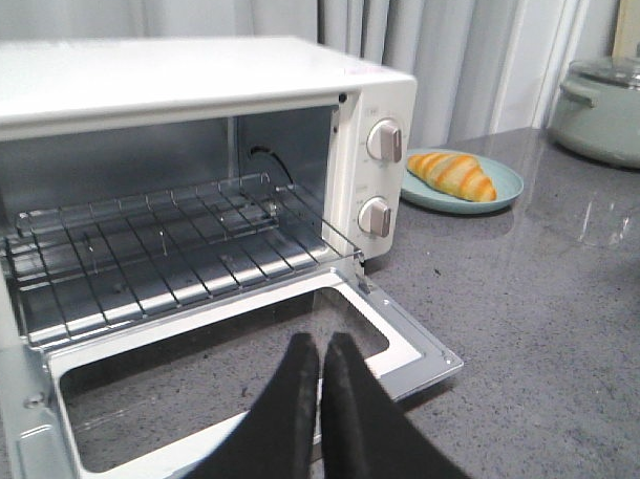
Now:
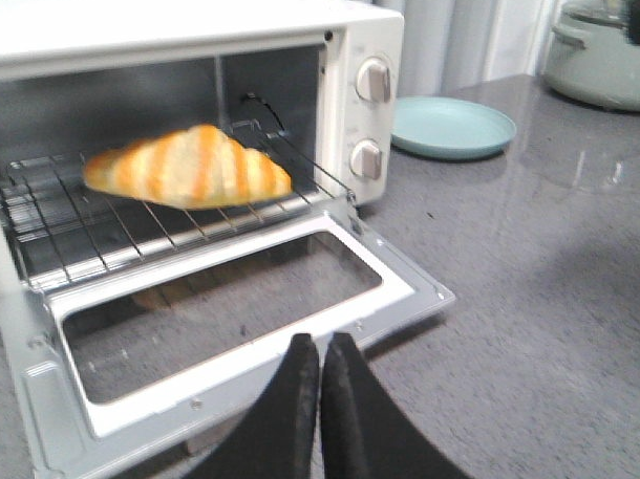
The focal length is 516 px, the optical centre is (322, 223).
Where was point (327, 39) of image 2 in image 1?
[341, 101]
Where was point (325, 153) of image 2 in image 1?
[334, 209]
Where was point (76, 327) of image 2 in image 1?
[73, 383]
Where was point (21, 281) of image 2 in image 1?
[21, 335]
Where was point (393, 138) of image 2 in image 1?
[402, 192]
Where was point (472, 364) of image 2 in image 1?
[480, 435]
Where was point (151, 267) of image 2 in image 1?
[153, 323]
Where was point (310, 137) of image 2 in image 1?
[317, 192]
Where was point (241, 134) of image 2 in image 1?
[250, 186]
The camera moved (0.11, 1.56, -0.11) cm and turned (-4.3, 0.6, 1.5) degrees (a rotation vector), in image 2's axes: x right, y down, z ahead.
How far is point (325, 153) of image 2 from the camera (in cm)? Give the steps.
In image 1: (334, 209)
Lens distortion: small
With the camera's turn undone = (334, 209) rotated by (4.3, -0.6, -1.5) degrees = (328, 170)
Parallax in y = 170 - 153 = 17 px
Pixels from centre = 170 - 223 = -53 px
Depth = (focal length * move down - pixels from centre * move ahead) / parallax = (516 * 1.56 - (-53) * (-0.11)) / 17 = (804.96 - 5.83) / 17 = 799.13 / 17 = 47.0 cm
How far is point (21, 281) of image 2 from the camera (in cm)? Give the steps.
In image 1: (21, 335)
Lens distortion: small
With the camera's turn undone = (21, 335) rotated by (4.3, -0.6, -1.5) degrees = (20, 303)
Parallax in y = 303 - 281 = 22 px
Pixels from centre = 303 - 223 = 80 px
Depth = (focal length * move down - pixels from centre * move ahead) / parallax = (516 * 1.56 - 80 * (-0.11)) / 22 = (804.96 - (-8.8)) / 22 = 813.76 / 22 = 37.0 cm
